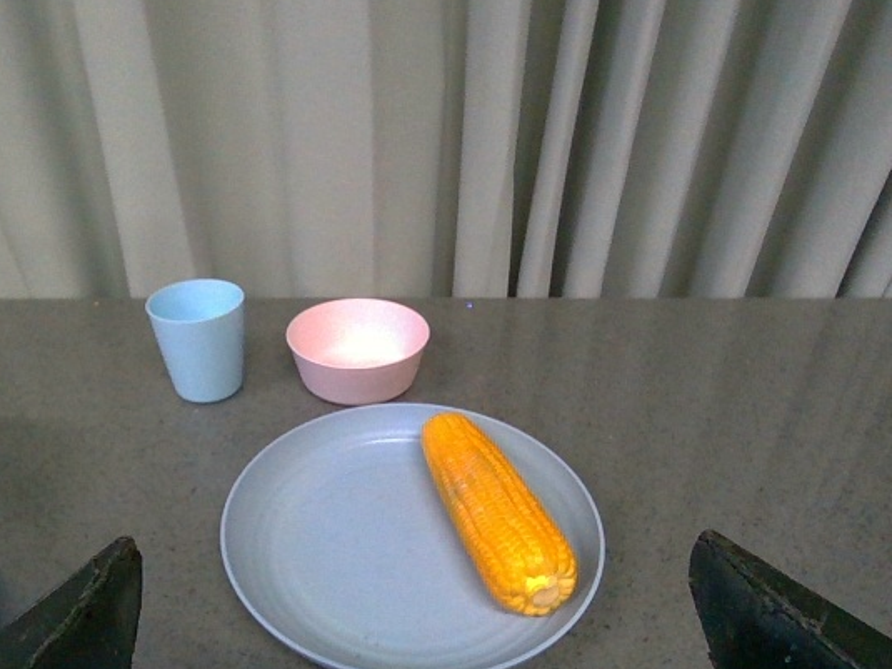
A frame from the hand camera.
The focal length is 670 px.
- How far across, left or right, is the plate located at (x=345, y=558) from the jaws? Tell me briefly.
- Around 0.7 inches left.
- closest to fingertips? the cup located at (x=209, y=329) / the corn
Tell me briefly.
- Closer one's the corn.
- Approach-axis distance from fingertips to the plate, please. Tell me briefly.
- Something like 8.8 inches.
